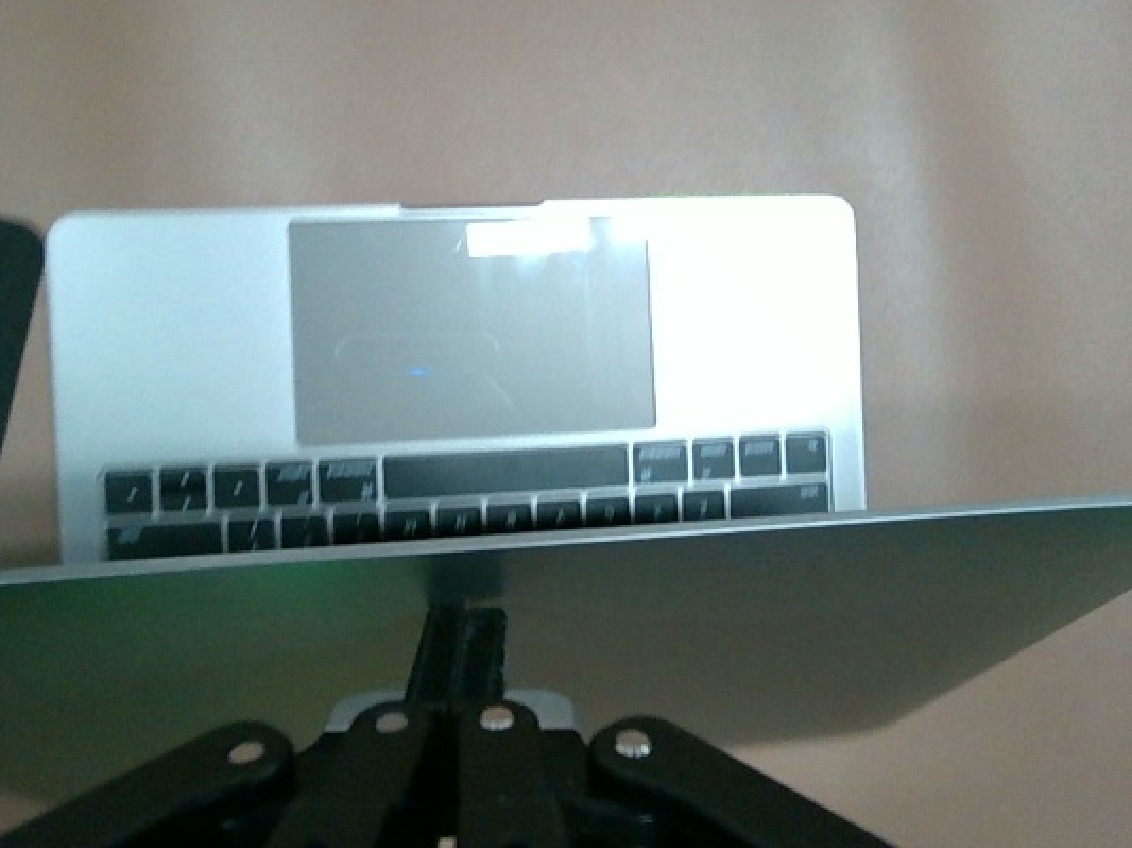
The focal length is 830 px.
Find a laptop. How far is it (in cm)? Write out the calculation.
Position in the image: (287, 379)
Edges: (56, 388), (858, 357)
Apparent size = sqrt((858 - 56)^2 + (388 - 357)^2) = 803 px
True size ≈ 30.1 cm
Depth = focal length * true size / apparent size = 830 * 30.1 / 803 = 31.1 cm
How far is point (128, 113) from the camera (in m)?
0.30
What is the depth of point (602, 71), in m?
0.32
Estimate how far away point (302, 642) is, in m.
0.17
